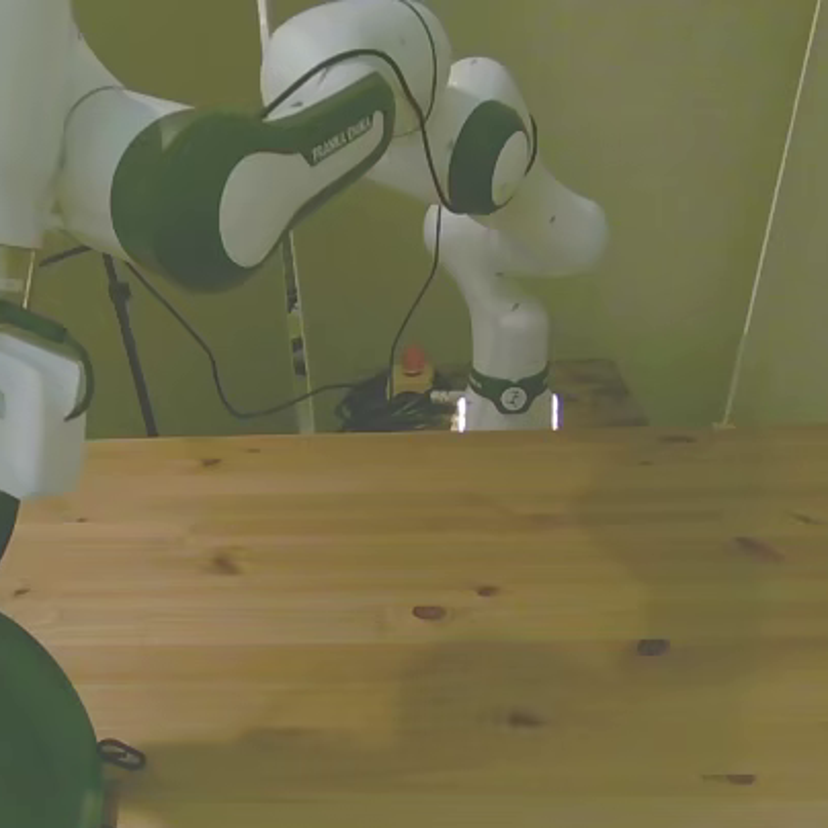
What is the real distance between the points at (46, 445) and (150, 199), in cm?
13.8
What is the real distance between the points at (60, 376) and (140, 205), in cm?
9.8
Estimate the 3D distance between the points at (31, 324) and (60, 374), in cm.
3.0
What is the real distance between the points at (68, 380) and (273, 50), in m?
0.33
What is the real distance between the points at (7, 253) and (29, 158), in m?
0.05
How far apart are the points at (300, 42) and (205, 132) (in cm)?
21.0
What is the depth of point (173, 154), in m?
0.41
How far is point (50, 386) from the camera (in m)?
0.41
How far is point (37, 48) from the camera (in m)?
0.39
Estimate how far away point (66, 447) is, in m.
0.43
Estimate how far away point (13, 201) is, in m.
0.41
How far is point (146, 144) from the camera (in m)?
0.41
